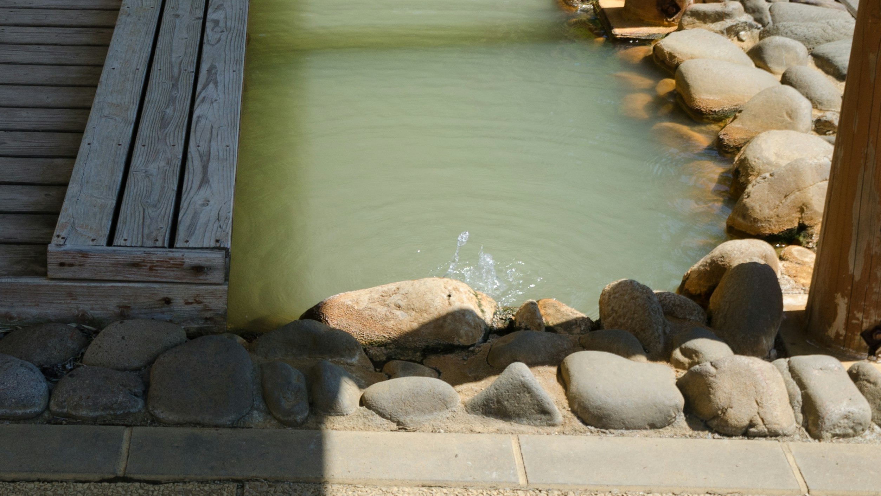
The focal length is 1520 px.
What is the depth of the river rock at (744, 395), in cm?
300.2
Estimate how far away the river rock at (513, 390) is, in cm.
298.4
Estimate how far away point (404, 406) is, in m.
2.99
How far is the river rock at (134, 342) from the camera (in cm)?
308.8
